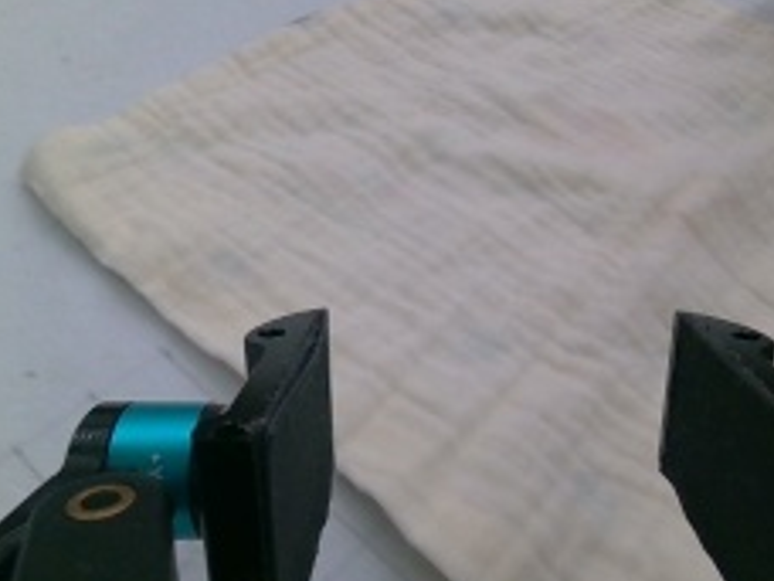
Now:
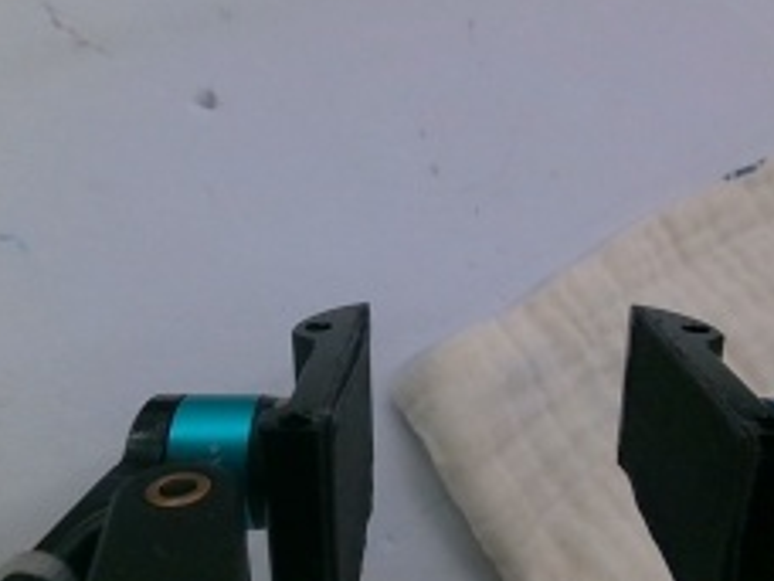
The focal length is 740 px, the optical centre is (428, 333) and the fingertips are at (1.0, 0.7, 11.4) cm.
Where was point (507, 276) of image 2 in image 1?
[112, 104]
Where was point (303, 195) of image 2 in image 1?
out of view
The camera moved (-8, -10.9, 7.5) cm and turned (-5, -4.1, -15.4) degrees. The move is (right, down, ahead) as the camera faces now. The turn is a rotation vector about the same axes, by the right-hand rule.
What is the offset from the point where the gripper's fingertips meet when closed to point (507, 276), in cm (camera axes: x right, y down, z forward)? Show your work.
In image 1: (112, 104)
Lens distortion: small
Corrected for the turn = (112, 104) rotated by (5, 4.1, 15.4) degrees = (243, -32)
Shift in y = -32 − 276 = -308 px
Pixels from centre = -32 − 333 = -365 px
Depth = (focal length × move down − pixels from centre × move ahead) ÷ shift = (740 × (-10.9) − (-365) × 7.5) ÷ (-308) = (-8066 − (-2737.5)) ÷ (-308) = -5328.5 ÷ (-308) = 17.3 cm
Right of the camera = (x − centre x) × depth ÷ focal length = (507 − 428) × 17.3 ÷ 740 = 1.8 cm
Down from the camera = (y − centre y) × depth ÷ focal length = (276 − 333) × 17.3 ÷ 740 = -1.3 cm
From the fingertips = (right, down, depth) − fingertips = (1.8, -1.3, 17.3) − (1.0, 0.7, 11.4) = (0.8, -2.0, 5.9) cm
Would the fingertips close on that exact spot? no
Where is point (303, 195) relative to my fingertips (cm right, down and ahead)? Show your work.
In image 1: out of view, so can't triangulate
Depth by eye ≈ 17.3 cm
Right of the camera = (x − centre x) × depth ÷ focal length = (303 − 428) × 17.3 ÷ 740 = -2.9 cm
Down from the camera = (y − centre y) × depth ÷ focal length = (195 − 333) × 17.3 ÷ 740 = -3.2 cm
From the fingertips = (right, down, depth) − fingertips = (-2.9, -3.2, 17.3) − (1.0, 0.7, 11.4) = (-3.9, -3.9, 5.9) cm
Would the fingertips close on that exact spot? no
